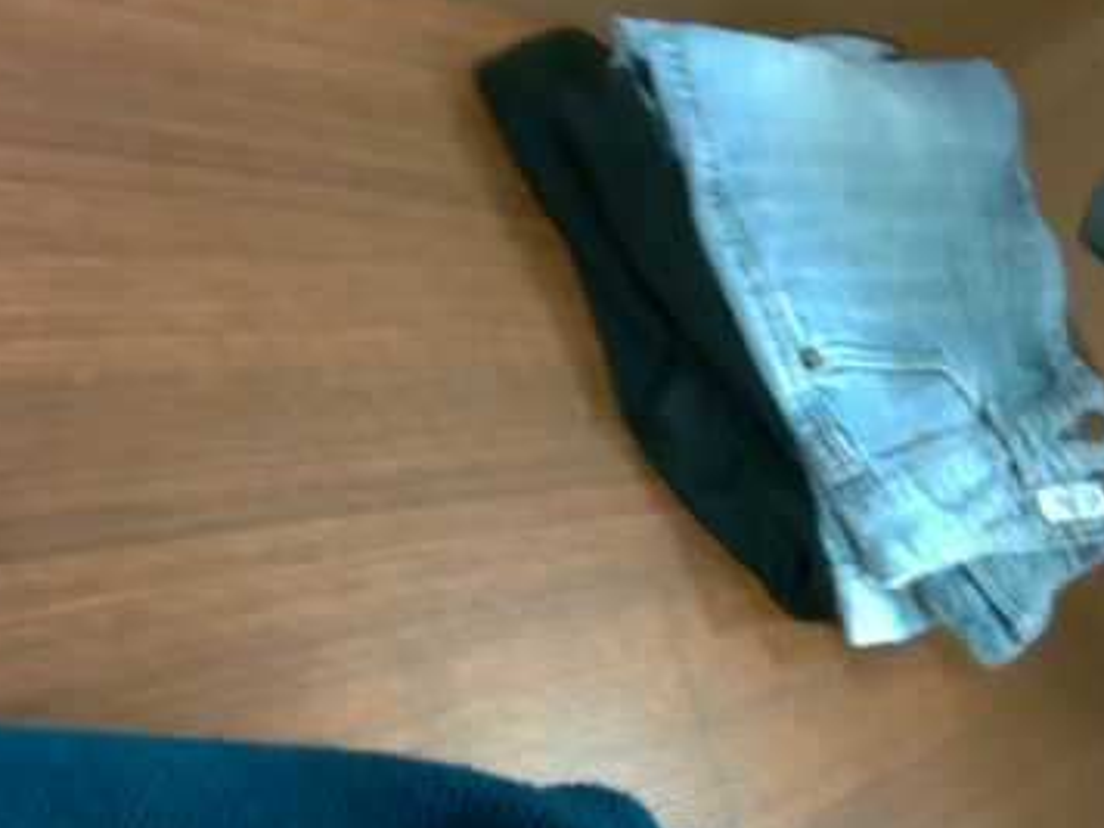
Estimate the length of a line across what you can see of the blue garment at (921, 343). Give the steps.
True size ≈ 28.5 cm
Opposite edges: (800, 42), (1038, 634)
Size in the image = √((1038 − 800)² + (634 − 42)²) = 638 px
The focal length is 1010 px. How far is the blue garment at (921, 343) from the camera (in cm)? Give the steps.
Distance = focal length × true size / size in the image = 1010 × 28.5 / 638 = 45.1 cm
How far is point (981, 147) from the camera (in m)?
0.50
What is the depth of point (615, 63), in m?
0.40
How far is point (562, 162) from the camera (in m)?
0.42
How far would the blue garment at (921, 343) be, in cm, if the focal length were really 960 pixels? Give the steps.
Distance = focal length × true size / size in the image = 960 × 28.5 / 638 = 42.9 cm
